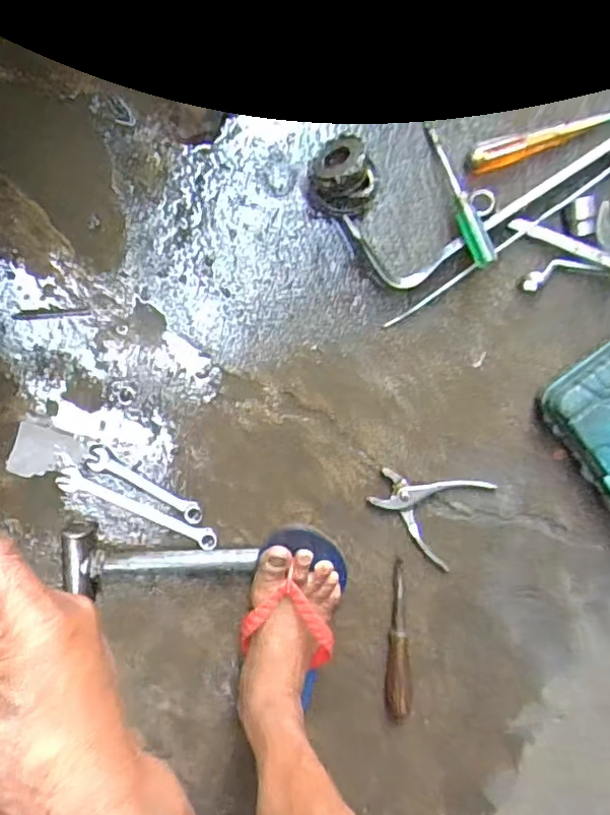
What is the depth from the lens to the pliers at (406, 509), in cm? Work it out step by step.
Edges: (366, 501), (497, 485)
Actual size parallel to the image plane ≈ 15.4 cm
Size in pixels = √((497 - 366)² + (501 - 485)²) = 132 px
Focal length ≈ 620 px
Distance from the camera = focal length × actual size / size in pixels = 620 × 15.4 / 132 = 72.3 cm
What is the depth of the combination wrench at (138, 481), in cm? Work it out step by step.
Edges: (88, 454), (202, 514)
Actual size parallel to the image plane ≈ 15.1 cm
Size in pixels = √((202 - 88)² + (514 - 454)²) = 129 px
Distance from the camera = focal length × actual size / size in pixels = 620 × 15.1 / 129 = 72.6 cm
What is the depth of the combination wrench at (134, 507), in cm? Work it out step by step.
Edges: (58, 475), (216, 545)
Actual size parallel to the image plane ≈ 20.2 cm
Size in pixels = √((216 - 58)² + (545 - 475)²) = 173 px
Distance from the camera = focal length × actual size / size in pixels = 620 × 20.2 / 173 = 72.4 cm
